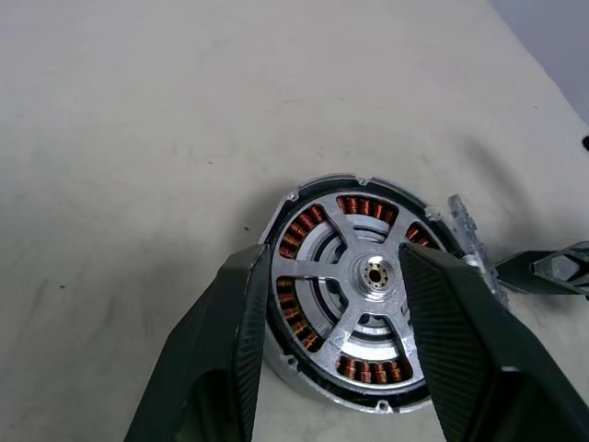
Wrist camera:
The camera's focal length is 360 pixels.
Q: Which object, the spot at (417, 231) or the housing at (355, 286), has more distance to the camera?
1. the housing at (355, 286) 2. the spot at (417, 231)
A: 2
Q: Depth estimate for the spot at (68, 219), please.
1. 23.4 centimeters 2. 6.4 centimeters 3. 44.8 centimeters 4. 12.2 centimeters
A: 4
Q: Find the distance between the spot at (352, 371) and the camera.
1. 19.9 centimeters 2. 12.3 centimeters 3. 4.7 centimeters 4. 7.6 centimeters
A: 2
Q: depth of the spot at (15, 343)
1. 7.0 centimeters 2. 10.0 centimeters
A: 2
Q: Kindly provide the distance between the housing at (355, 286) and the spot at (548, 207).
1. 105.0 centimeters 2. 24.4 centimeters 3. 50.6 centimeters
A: 2
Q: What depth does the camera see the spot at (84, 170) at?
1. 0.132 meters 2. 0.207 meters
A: 1
